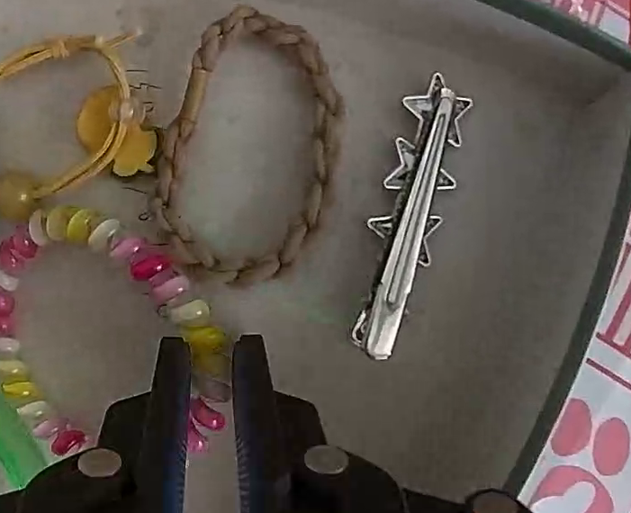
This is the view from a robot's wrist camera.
<question>i need the depth for pixel column 304, row 454
In meters, please.</question>
<answer>0.085</answer>
<question>What's the camera depth reading for pixel column 536, row 49 in meters?</question>
<answer>0.105</answer>
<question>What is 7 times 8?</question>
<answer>56</answer>
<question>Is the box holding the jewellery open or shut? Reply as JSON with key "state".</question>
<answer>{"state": "open"}</answer>
<question>Camera distance of pixel column 428, row 426 in meters?</question>
<answer>0.129</answer>
<question>Is the silver star clip at pixel column 415, row 215 located more distant from the camera compared to the grey tray at pixel column 590, row 296? Return a boolean.</question>
<answer>true</answer>
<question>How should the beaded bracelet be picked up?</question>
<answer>Grip it gently by a few beads and lift slowly so the string isn't strained.</answer>
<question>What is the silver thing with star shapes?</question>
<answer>A hair clip</answer>
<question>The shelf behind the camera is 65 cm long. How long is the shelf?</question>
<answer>65 cm</answer>
